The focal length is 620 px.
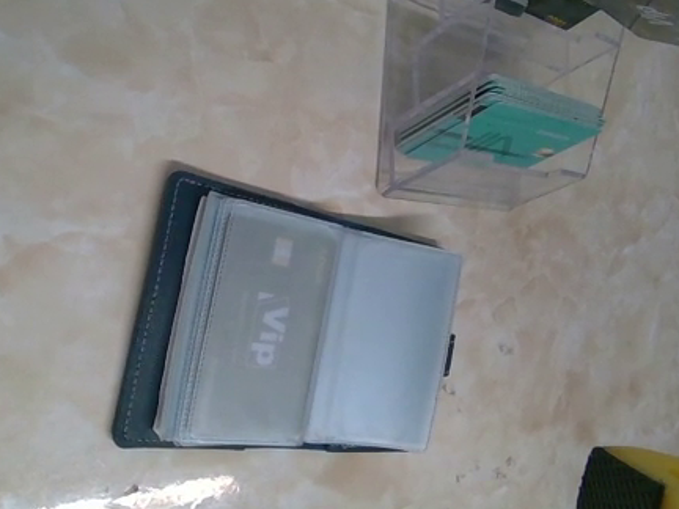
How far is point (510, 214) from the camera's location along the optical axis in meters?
0.368

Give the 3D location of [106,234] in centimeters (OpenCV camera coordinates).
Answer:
(-8.3, -0.7, 21.3)

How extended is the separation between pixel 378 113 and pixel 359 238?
0.207 ft

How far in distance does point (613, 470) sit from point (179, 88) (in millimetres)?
193

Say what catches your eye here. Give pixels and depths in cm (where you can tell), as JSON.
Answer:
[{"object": "card holder", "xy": [393, 344], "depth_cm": 28.8}, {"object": "thin pale card", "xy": [660, 10]}]

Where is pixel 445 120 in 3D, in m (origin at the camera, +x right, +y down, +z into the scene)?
(0.045, -0.058, 0.273)

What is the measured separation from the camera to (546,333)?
40.1cm

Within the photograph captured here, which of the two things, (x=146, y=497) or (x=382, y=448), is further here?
(x=382, y=448)

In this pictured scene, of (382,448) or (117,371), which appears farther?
(382,448)

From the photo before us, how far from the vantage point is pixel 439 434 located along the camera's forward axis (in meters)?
0.341

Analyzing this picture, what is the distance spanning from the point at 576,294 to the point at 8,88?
35.7 centimetres

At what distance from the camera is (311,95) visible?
269mm

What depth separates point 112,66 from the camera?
0.690 ft

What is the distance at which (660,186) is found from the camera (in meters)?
0.488

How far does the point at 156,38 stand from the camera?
220mm

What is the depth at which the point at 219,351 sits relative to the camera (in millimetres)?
235

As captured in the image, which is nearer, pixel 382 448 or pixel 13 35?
pixel 13 35

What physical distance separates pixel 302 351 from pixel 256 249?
49mm
